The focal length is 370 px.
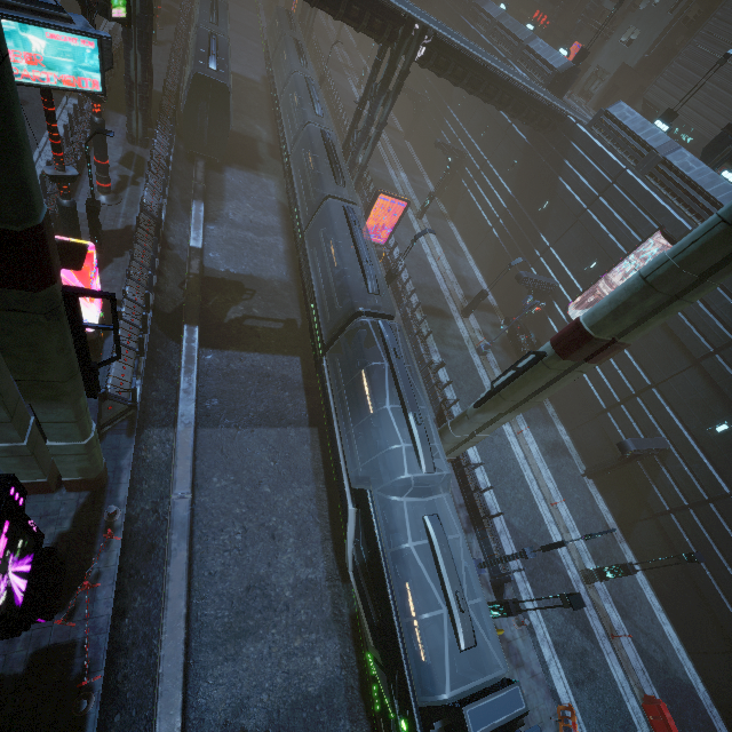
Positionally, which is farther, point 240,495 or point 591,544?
point 591,544

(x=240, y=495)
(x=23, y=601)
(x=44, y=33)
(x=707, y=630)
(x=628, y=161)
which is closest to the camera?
(x=23, y=601)

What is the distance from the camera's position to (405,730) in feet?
31.6

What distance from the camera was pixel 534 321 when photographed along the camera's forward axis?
27.6m

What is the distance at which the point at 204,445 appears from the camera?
15.2m

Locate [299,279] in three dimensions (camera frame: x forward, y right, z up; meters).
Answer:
(23.58, -4.31, 5.56)

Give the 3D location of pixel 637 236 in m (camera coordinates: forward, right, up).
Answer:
(21.62, 16.05, 7.67)

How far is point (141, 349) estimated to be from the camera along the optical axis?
1468 cm

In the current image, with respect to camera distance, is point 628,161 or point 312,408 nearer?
point 312,408

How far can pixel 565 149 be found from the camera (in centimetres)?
2612

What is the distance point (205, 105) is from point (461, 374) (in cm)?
2319

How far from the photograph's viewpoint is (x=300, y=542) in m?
14.6

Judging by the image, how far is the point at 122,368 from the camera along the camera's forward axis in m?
13.9

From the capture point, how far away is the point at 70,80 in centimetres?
1023

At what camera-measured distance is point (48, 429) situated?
8508mm

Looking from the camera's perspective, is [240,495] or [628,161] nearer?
[240,495]

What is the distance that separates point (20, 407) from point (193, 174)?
21.9 m

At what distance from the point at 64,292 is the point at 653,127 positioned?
30.6 metres

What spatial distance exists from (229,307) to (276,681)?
16.3 m

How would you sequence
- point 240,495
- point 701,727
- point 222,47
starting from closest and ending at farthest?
point 240,495 → point 701,727 → point 222,47

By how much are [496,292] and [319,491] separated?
911 inches

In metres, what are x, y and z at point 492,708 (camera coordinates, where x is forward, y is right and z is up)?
(8.74, 3.02, -8.18)

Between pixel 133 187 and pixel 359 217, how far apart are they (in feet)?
50.5
